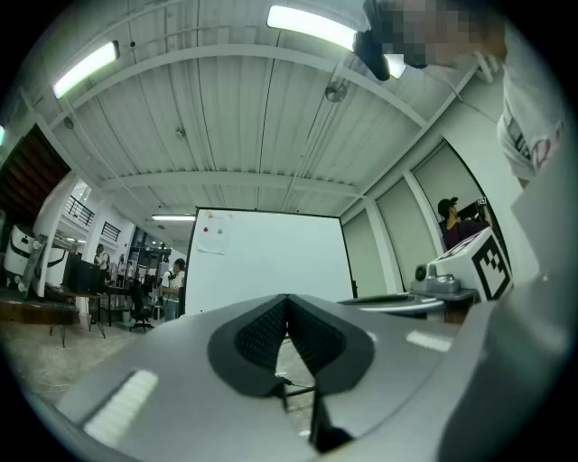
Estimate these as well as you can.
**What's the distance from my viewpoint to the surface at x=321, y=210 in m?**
2.93 metres

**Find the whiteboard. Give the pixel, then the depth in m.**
x=266, y=257, 0.82 metres

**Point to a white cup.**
I can't spot any white cup.

